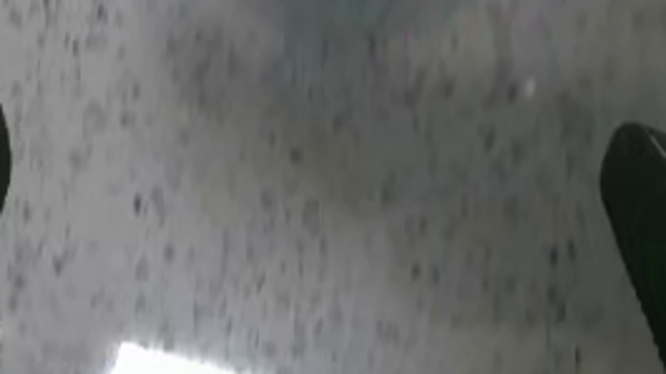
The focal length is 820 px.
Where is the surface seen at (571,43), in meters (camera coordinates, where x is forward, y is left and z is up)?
(0.196, -0.054, 0.033)

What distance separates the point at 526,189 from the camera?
0.197 meters

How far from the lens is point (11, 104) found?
0.643 ft

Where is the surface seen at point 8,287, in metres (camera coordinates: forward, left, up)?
(0.197, 0.082, -0.025)

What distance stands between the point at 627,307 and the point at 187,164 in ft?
0.355

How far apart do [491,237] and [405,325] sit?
0.029 meters

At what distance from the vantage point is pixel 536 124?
0.644 ft

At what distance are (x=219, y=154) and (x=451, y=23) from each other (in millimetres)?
63

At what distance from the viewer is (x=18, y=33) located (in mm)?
196

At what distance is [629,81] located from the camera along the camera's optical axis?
196mm

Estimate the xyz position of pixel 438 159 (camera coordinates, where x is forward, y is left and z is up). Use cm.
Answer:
(19.7, -2.4, 0.7)

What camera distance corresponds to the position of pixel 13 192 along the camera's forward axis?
197 mm

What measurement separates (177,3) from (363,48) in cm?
4.6

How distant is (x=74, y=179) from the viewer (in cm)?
19.7

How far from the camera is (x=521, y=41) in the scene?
0.643 ft

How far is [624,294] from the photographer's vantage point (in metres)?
0.197

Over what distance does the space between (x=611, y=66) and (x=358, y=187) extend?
0.211 feet

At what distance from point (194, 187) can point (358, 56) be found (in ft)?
0.165
